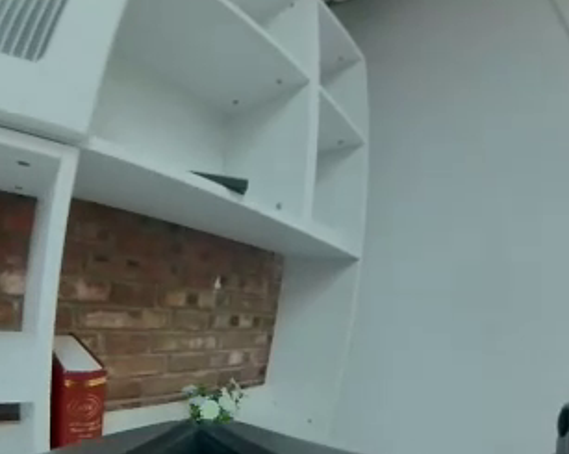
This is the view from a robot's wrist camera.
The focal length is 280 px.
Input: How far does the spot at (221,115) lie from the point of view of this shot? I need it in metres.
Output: 0.715 metres
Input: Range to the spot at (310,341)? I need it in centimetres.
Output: 77.5 centimetres
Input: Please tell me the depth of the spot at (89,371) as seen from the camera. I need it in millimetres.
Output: 210 millimetres
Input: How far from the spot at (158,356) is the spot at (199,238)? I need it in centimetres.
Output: 32.5 centimetres
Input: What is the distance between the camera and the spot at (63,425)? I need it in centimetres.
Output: 17.7 centimetres
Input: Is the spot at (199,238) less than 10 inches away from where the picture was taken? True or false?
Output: false
